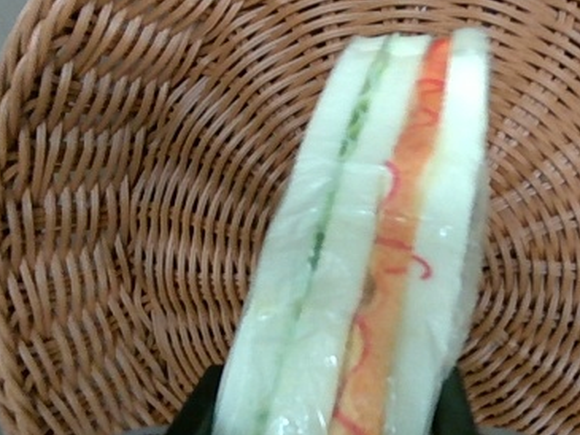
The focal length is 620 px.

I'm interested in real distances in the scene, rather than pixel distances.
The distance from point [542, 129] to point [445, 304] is 10 centimeters.
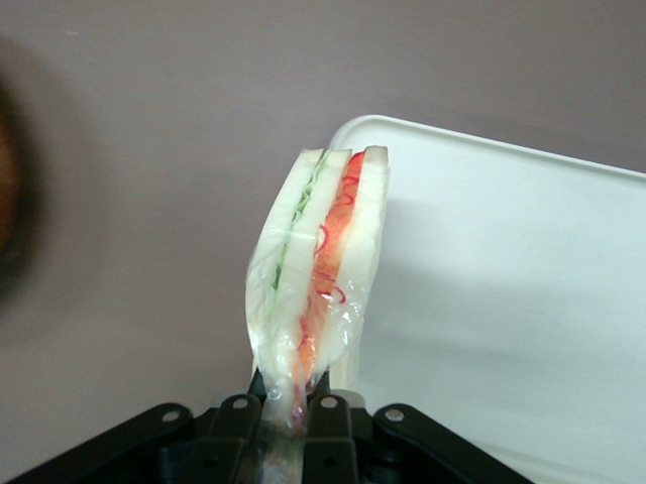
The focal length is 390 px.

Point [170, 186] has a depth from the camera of 34 centimeters.
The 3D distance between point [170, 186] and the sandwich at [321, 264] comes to 25 centimeters.
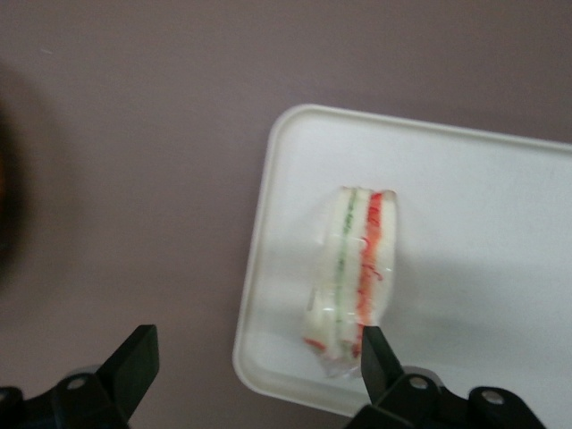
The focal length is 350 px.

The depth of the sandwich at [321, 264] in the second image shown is 14 centimeters.
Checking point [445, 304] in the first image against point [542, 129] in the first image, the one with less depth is point [445, 304] in the first image.
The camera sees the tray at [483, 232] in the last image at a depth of 29 centimeters.
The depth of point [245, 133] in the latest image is 31 centimeters.
